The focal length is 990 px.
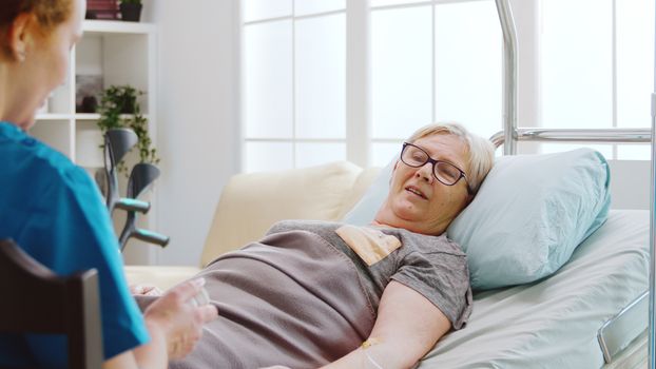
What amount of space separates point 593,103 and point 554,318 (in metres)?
1.24

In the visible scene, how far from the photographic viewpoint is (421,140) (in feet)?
7.30

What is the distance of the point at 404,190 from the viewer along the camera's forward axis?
2.20 metres

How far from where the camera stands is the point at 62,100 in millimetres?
4445

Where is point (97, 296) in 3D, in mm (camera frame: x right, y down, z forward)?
(-208, 101, 893)

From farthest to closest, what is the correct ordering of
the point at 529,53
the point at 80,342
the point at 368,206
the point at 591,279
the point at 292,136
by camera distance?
the point at 292,136 → the point at 529,53 → the point at 368,206 → the point at 591,279 → the point at 80,342

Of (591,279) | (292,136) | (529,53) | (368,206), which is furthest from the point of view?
(292,136)

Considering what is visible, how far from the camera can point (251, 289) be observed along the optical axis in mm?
1890

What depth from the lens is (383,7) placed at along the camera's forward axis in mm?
3627

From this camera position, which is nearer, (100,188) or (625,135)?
(625,135)

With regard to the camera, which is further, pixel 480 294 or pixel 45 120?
pixel 45 120

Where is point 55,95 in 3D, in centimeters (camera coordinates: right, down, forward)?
(-123, -40, 447)

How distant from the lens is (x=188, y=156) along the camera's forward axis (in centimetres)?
452

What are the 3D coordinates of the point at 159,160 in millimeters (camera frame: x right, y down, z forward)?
(-791, -112, 4645)

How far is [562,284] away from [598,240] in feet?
0.64

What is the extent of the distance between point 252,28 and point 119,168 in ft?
3.30

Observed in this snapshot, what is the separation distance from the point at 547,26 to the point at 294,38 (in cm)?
131

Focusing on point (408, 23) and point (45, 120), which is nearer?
point (408, 23)

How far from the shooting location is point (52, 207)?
0.94 m

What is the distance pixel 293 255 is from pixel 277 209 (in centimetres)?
141

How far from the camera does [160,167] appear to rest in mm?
4684

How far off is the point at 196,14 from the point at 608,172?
2.68 meters

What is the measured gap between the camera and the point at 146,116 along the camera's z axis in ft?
15.2
